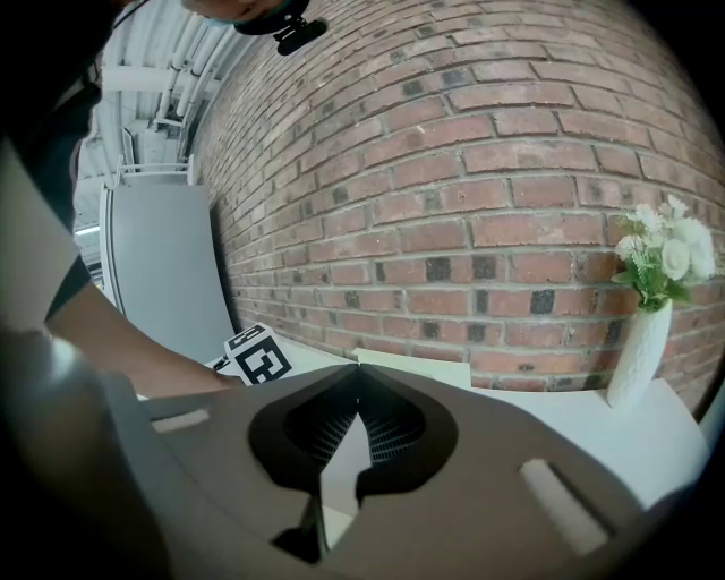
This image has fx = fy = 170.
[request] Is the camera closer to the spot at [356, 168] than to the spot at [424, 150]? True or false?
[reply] False.
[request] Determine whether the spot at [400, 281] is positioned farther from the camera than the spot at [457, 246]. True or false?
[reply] True.
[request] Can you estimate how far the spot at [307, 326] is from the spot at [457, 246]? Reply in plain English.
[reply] About 45.9 centimetres apart.
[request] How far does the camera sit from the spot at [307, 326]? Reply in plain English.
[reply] 51.3 centimetres from the camera.
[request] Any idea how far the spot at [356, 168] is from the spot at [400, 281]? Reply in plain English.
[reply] I'd say 24.7 centimetres.
